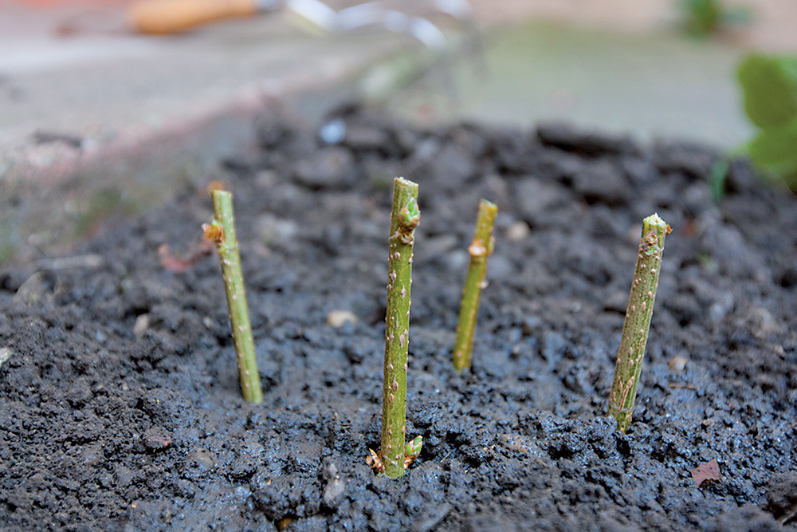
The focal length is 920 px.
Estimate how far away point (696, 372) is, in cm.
40.4
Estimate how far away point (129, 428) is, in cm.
36.4
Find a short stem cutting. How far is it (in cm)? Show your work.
Position in the image: (397, 325)
Endpoints: (390, 476), (404, 179)
Apparent span = sqrt((404 - 390)^2 + (476 - 179)^2) = 297 px
Physical span: about 10.5 cm
Depth = focal length * physical span / apparent span = 920 * 10.5 / 297 = 32.5 cm
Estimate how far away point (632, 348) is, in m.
0.344
